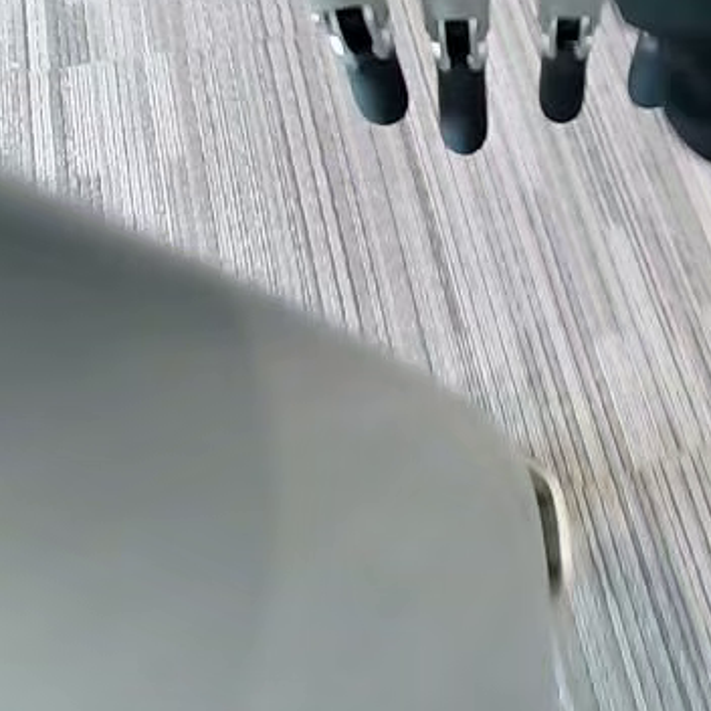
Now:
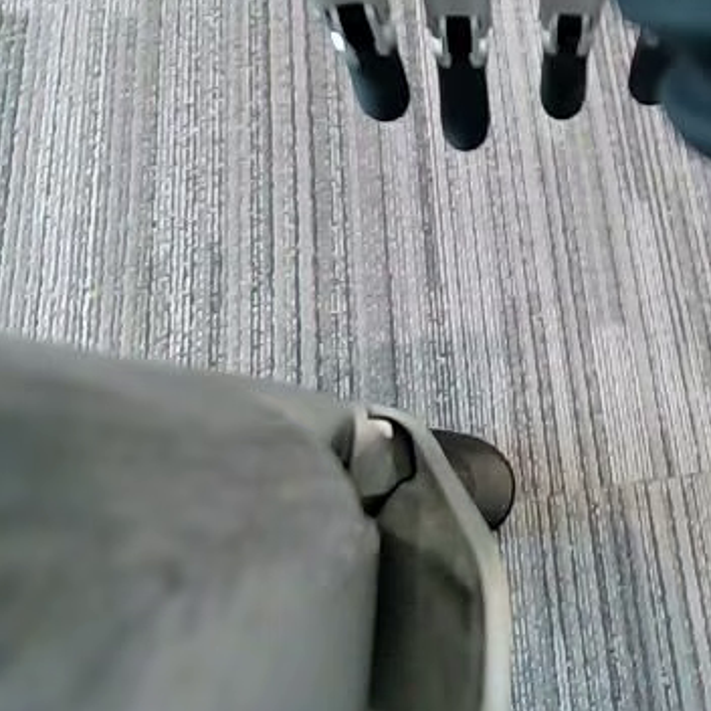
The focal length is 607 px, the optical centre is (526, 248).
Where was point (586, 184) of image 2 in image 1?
[569, 221]
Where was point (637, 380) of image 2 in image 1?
[639, 377]
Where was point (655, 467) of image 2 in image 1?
[666, 447]
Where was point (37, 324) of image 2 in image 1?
hidden
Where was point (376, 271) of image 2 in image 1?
[409, 328]
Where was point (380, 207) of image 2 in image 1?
[403, 274]
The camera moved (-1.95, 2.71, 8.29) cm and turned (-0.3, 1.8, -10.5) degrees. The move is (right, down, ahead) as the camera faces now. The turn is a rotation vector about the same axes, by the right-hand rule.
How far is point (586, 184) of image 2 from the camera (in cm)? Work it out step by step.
In image 1: (569, 221)
Lens distortion: small
Without the rotation = (569, 221) rotated by (0.3, -1.8, 10.5) degrees = (554, 224)
Shift in y = 224 - 184 = 40 px
Pixels from centre = 224 - 248 = -24 px
Depth = (focal length * move down - pixels from centre * move ahead) / shift = (607 * 2.71 - (-24) * 8.29) / 40 = (1644.97 - (-198.96)) / 40 = 1843.93 / 40 = 46.1 cm
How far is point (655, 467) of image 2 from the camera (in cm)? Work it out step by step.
In image 1: (666, 447)
Lens distortion: small
Without the rotation = (666, 447) rotated by (0.3, -1.8, 10.5) degrees = (608, 463)
Shift in x = 608 - 655 = -47 px
Pixels from centre = 608 - 526 = 82 px
Depth = (focal length * move right - pixels from centre * move ahead) / shift = (607 * (-1.95) - 82 * 8.29) / (-47) = (-1183.65 - 679.78) / (-47) = -1863.43 / (-47) = 39.6 cm
